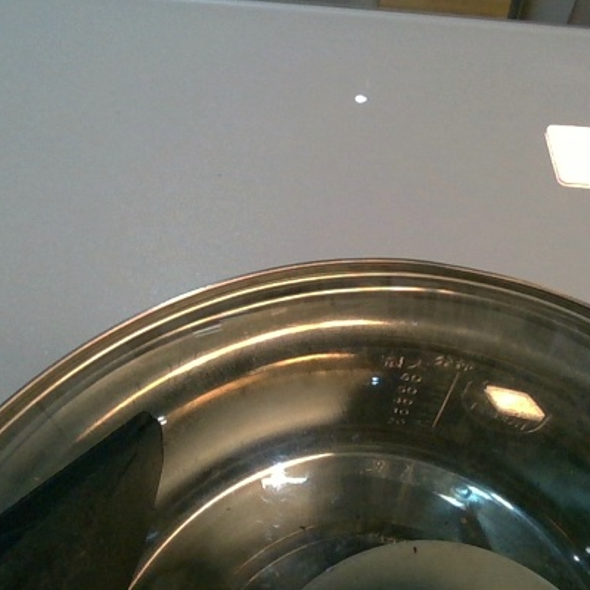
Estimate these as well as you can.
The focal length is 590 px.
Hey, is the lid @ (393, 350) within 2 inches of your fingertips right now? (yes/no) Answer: no
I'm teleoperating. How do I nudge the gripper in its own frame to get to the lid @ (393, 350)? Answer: right by 0.2 inches; down by 1.2 inches; forward by 2.8 inches
